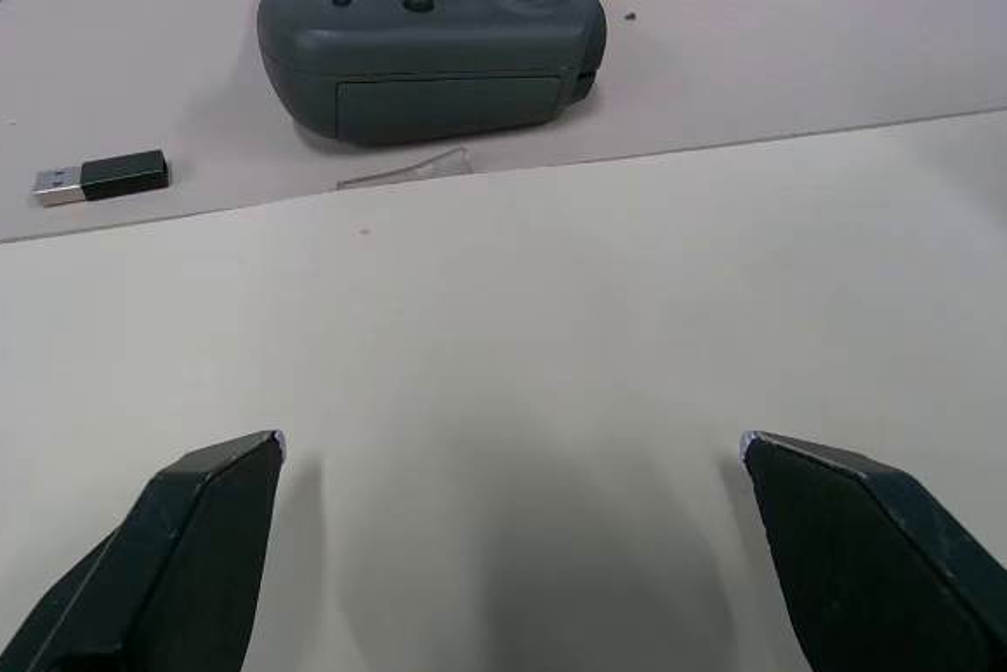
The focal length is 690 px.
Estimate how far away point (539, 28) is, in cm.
16.4
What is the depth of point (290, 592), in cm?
10.2
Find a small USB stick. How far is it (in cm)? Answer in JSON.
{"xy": [103, 179], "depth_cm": 16.5}
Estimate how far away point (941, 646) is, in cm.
6.2
